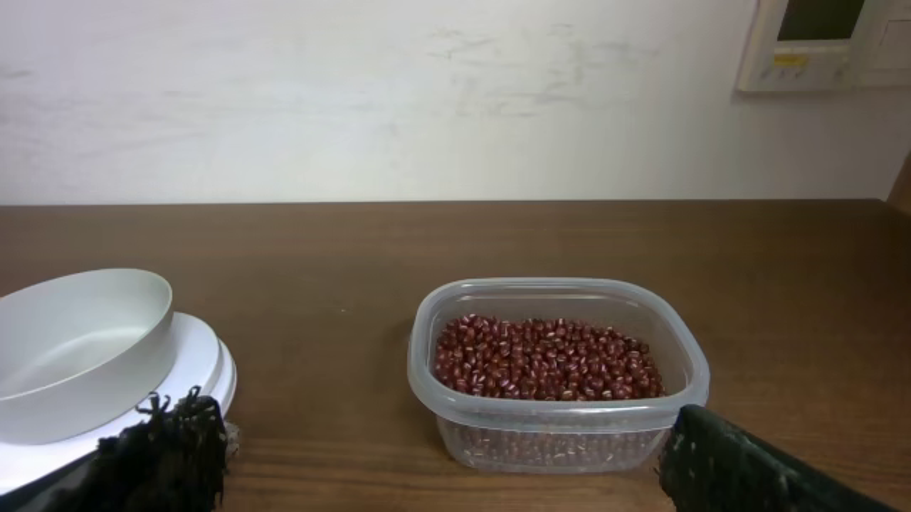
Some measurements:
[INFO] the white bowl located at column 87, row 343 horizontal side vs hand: left
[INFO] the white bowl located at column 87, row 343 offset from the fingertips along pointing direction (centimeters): 18.9
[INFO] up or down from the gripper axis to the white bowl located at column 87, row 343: down
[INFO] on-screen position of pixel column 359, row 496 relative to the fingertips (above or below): below
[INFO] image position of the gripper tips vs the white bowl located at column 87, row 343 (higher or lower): lower
